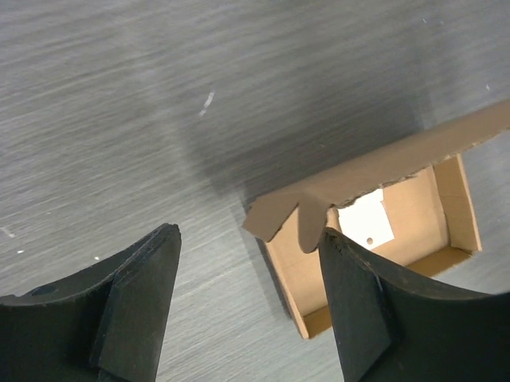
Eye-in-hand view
1. What's the z-distance of the box located at (433,244) from the camera?
(A) 34.4 in
(B) 21.6 in
(C) 13.6 in
C
2. What's the z-distance of the small white scrap located at (211,95) from the camera?
(A) 3.0 in
(B) 1.6 in
(C) 5.6 in
(D) 10.5 in
D
3. Give me the side offset to the box located at (433,244), measured from the fingertips.
(A) 7.9 in to the right
(B) 7.9 in to the left
A
4. Could you tell me how far to the left or right the small white scrap located at (211,95) is from the fingers?
(A) 1.3 in to the right
(B) 1.3 in to the left
B
